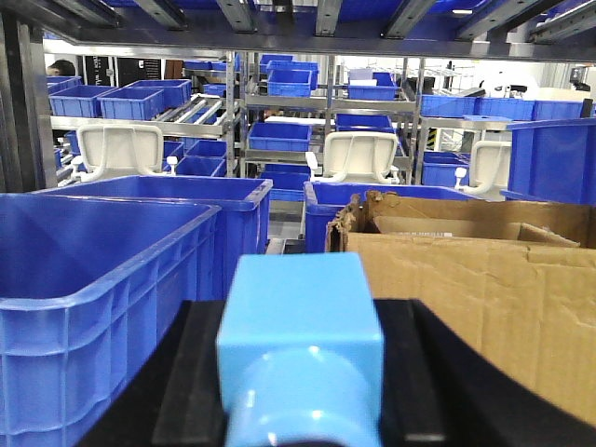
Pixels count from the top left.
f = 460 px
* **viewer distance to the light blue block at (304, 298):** 0.093 m
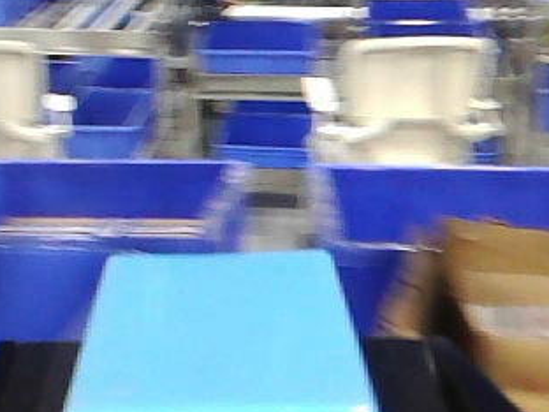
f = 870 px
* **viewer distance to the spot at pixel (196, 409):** 0.083 m
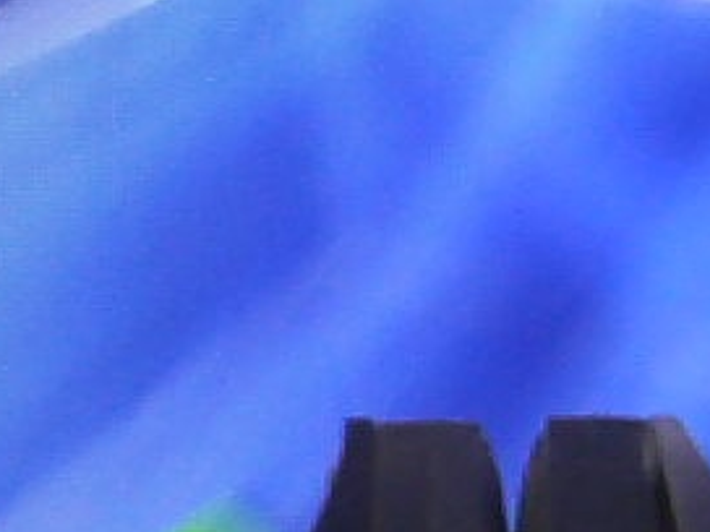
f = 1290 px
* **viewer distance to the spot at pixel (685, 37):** 0.466 m
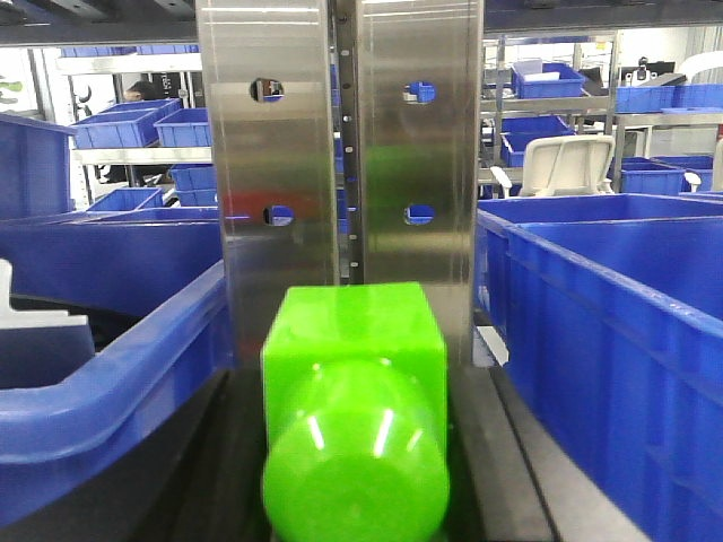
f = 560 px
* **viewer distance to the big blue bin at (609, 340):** 0.319 m
